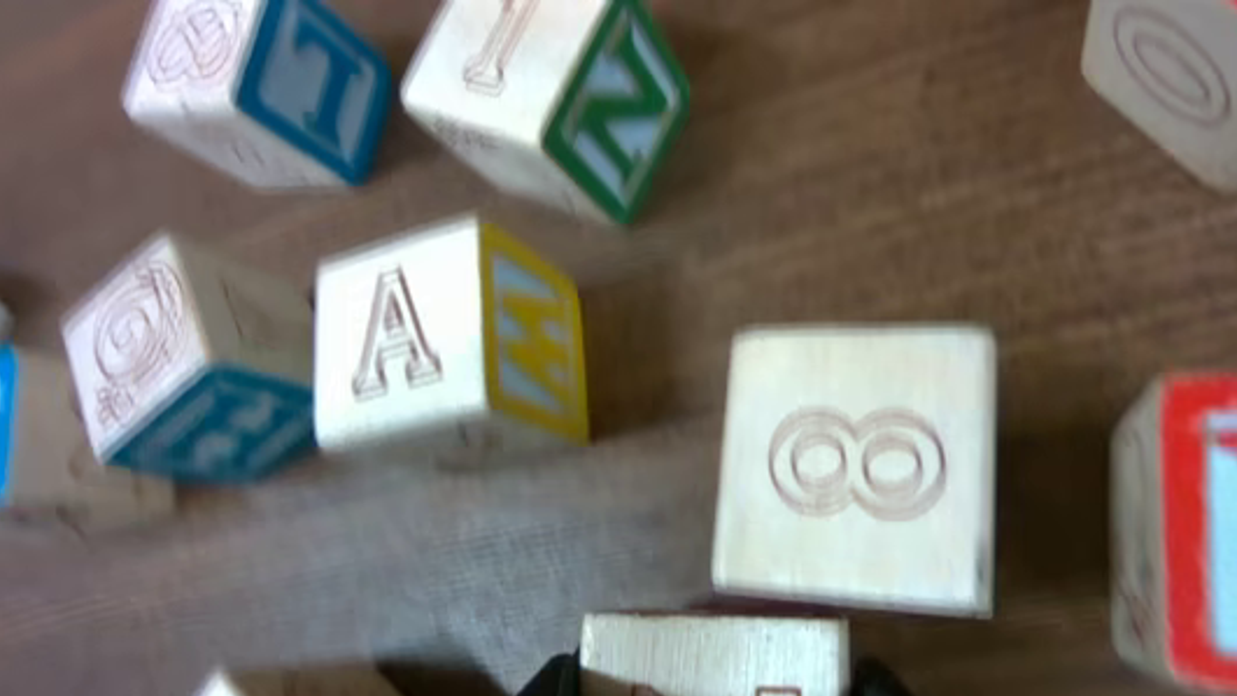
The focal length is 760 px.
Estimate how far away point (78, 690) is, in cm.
15.7
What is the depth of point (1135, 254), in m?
0.108
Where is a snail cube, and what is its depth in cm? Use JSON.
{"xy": [192, 329], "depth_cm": 12.4}
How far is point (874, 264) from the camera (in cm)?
12.0
